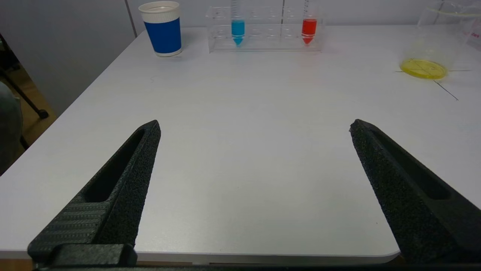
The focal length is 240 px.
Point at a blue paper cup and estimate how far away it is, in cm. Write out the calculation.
Pixel: (161, 12)
Edges: (147, 30), (179, 27)
Size in pixels = √((179 − 147)² + (30 − 27)²) = 32 px
Actual size ≈ 6.4 cm
Distance = focal length × actual size / size in pixels = 240 × 6.4 / 32 = 48.0 cm
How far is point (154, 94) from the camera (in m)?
0.402
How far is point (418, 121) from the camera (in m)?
0.332
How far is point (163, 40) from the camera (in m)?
0.487
